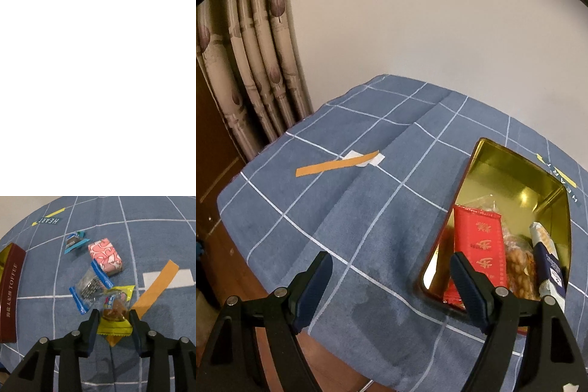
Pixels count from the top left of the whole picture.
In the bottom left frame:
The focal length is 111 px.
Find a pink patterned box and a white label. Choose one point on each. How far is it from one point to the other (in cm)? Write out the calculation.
Pink patterned box: at (105, 256), depth ≈ 13.1 cm
White label: at (182, 278), depth ≈ 13.1 cm
Offset across the image ≈ 10.8 cm
Depth offset = 13.1 - 13.1 = 0.0 cm
Straight-line distance = sqrt(offset across the image^2 + depth offset^2) = sqrt(10.8^2 + 0.0^2) = 10.8 cm
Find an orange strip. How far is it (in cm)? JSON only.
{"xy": [155, 288], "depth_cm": 13.3}
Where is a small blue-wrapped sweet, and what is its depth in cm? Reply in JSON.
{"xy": [75, 243], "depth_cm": 15.3}
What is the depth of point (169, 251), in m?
0.146
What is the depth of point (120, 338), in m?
0.120
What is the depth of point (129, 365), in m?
0.107
